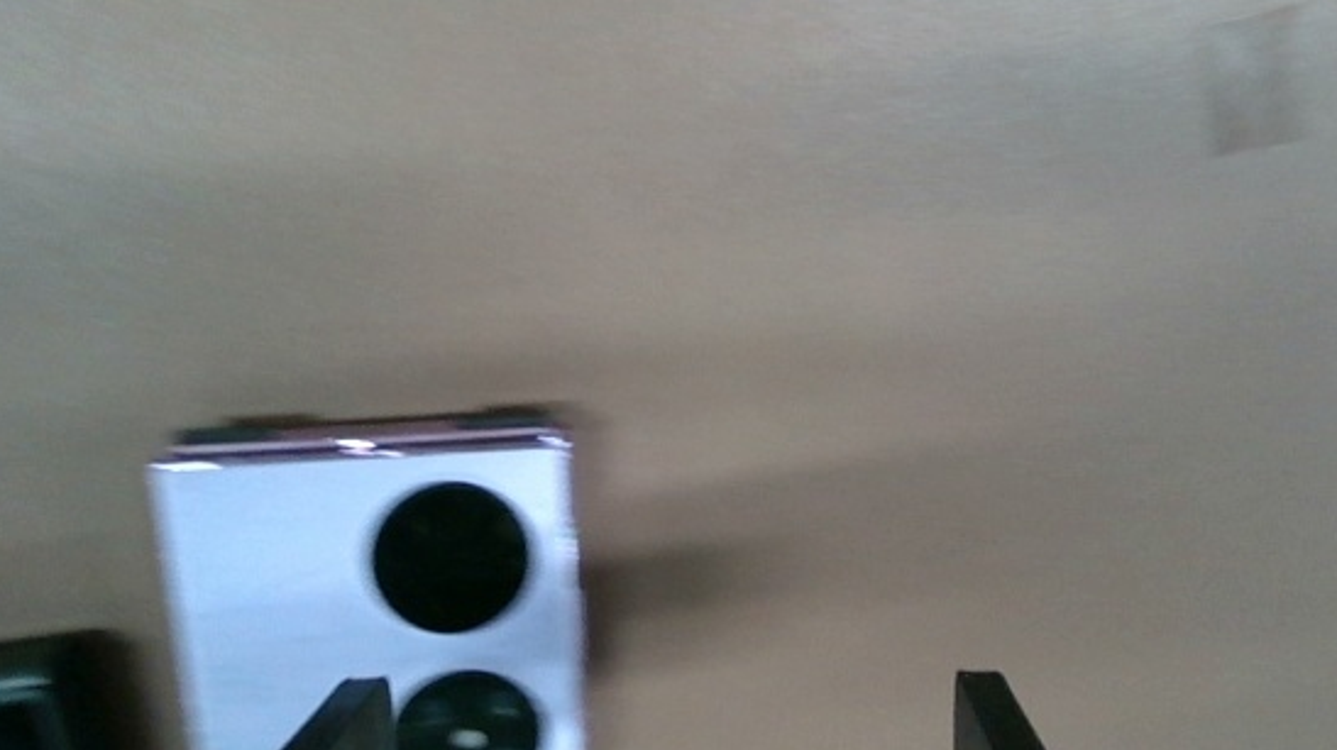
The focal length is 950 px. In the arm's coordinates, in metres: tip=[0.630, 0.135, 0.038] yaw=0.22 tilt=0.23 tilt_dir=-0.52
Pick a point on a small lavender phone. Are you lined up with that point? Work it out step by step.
Small lavender phone: pixel (362, 616)
Going straight down, the gripper lands at: (656, 569)
Offset right in the image ≈ -0.059 m
Offset up in the image ≈ 0.004 m
Image right, in the arm's axes = (cos(yaw), sin(yaw)) = (cos(0.22), sin(0.22)) = (0.976, 0.218)
Image up, in the arm's axes = (-sin(yaw), cos(yaw)) = (-0.218, 0.976)
Move = offset right × image right + offset up × image up = -0.059 × (0.976, 0.218) + 0.004 × (-0.218, 0.976) = (-0.058, -0.009) m
Goal = tip + move = (0.630, 0.135) + (-0.058, -0.009) = (0.572, 0.126) m
Length of the move = √((-0.058)² + (-0.009)²) = 0.059 m
Lined up (within 0.02 m)? 0.059 ≥ 0.02, so no
